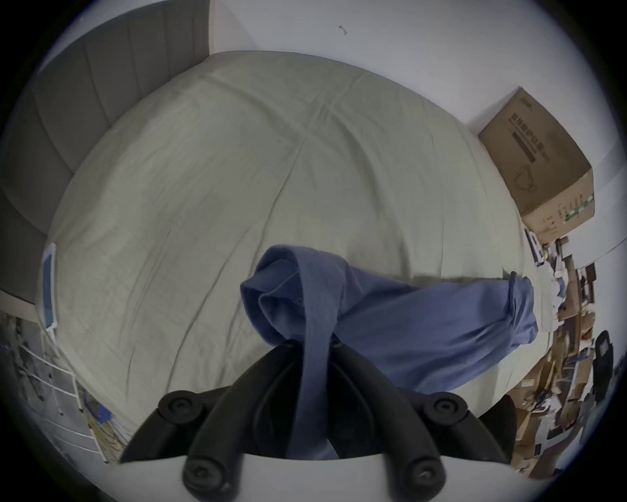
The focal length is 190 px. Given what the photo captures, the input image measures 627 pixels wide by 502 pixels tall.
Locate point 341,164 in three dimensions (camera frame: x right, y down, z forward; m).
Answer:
(0.040, -0.128, 0.251)

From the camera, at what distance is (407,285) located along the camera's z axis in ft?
0.674

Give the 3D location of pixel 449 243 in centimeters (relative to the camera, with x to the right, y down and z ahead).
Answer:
(22.0, -1.4, 25.1)

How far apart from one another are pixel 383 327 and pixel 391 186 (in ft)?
0.667

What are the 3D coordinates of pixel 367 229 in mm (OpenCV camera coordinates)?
(66, -27, 223)

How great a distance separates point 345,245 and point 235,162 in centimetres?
18.3

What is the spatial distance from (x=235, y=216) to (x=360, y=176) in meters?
0.179

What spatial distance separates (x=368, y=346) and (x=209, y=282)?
17.8 centimetres

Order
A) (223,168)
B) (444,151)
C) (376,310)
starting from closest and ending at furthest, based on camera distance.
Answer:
(376,310)
(223,168)
(444,151)

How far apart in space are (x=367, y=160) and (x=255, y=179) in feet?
0.578

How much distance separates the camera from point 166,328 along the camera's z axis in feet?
0.472

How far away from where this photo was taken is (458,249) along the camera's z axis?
0.253 metres

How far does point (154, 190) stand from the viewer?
0.184 meters

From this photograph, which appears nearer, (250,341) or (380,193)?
(250,341)

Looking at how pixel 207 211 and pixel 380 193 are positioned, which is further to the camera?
pixel 380 193

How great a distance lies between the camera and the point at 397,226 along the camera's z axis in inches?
9.26

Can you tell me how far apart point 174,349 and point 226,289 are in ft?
0.299

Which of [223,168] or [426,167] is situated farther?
[426,167]

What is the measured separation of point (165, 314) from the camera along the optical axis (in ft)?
0.485

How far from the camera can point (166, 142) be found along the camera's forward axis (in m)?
0.211

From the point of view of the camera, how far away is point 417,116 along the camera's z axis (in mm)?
416

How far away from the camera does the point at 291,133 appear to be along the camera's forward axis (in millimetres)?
256

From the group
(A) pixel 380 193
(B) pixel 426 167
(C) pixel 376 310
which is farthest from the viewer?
(B) pixel 426 167
